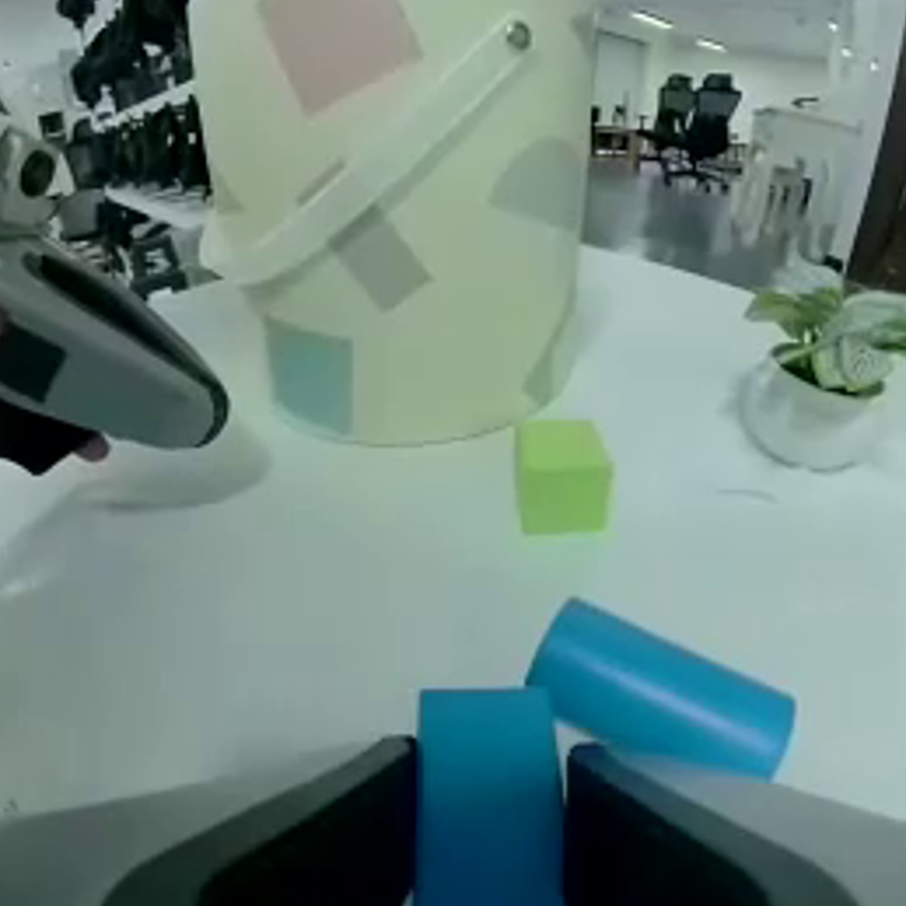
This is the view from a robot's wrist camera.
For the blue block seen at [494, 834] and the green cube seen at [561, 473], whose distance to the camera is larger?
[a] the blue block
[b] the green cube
[b]

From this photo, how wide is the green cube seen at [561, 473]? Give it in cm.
3.0 centimetres

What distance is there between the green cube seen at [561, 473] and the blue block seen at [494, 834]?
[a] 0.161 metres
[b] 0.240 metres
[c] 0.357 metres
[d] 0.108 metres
[d]

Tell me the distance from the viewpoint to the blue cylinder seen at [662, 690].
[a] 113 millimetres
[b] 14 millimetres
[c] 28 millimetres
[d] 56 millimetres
[a]

